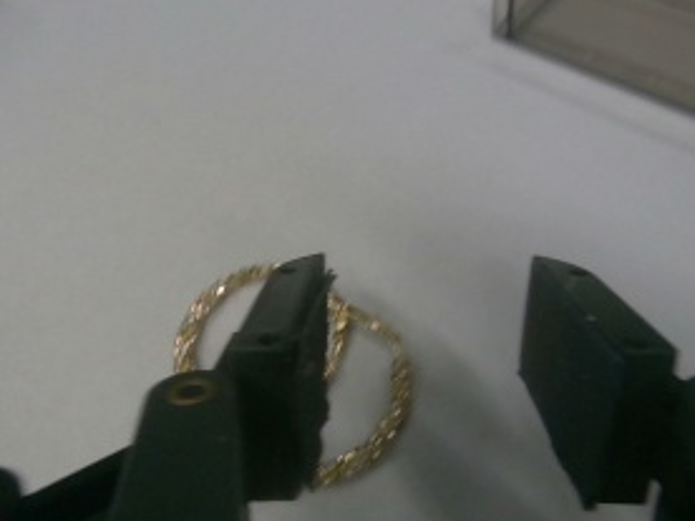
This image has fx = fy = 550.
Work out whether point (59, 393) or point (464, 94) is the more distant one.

point (464, 94)

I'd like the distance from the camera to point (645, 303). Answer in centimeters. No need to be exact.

12 centimeters

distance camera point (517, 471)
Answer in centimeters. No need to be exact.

11 centimeters

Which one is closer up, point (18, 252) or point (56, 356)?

point (56, 356)

